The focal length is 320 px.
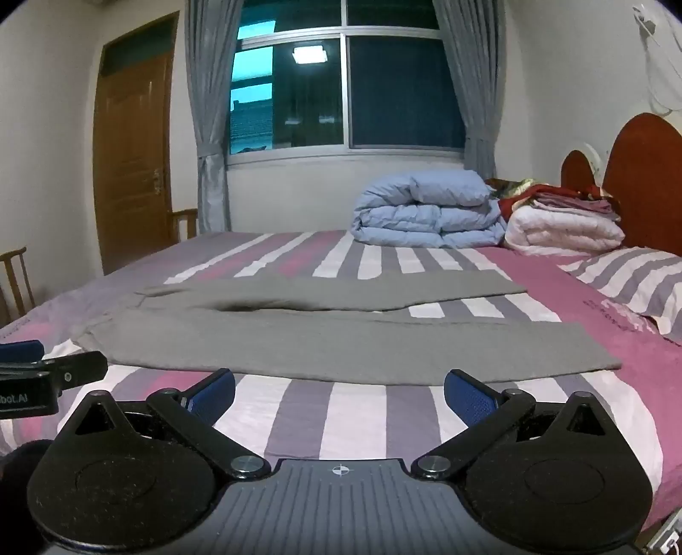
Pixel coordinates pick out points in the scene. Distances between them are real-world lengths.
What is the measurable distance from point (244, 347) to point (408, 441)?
0.266 metres

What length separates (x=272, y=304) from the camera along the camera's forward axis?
55.3 cm

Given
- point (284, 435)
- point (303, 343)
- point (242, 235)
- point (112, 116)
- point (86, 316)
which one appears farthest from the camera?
point (112, 116)

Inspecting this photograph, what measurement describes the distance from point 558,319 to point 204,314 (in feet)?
2.087

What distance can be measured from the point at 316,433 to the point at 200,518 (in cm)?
25.1

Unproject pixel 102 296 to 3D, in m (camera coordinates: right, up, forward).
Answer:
(-0.631, 0.003, 0.660)

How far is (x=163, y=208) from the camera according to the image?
1898 millimetres

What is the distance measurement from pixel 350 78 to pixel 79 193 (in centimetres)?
219.1

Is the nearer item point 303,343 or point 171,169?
point 303,343

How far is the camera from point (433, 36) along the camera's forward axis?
5.124 ft

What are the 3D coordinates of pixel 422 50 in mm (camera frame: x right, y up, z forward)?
(539, 1675, 1627)

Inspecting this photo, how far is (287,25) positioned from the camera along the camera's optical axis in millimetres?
1582

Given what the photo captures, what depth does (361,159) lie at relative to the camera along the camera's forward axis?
1873mm

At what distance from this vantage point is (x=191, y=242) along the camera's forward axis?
133.1cm

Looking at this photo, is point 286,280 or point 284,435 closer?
point 284,435

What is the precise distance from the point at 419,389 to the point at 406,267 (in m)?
0.505

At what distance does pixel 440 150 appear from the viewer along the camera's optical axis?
1.845 metres

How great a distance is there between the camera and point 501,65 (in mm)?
1499

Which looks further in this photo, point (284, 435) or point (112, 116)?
point (112, 116)

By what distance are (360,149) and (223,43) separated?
3.946 feet

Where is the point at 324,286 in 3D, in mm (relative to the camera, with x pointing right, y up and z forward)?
(-39, 24, 657)

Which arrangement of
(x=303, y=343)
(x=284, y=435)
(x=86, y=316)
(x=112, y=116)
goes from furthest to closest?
1. (x=112, y=116)
2. (x=86, y=316)
3. (x=303, y=343)
4. (x=284, y=435)

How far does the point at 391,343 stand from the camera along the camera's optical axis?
1.435 feet
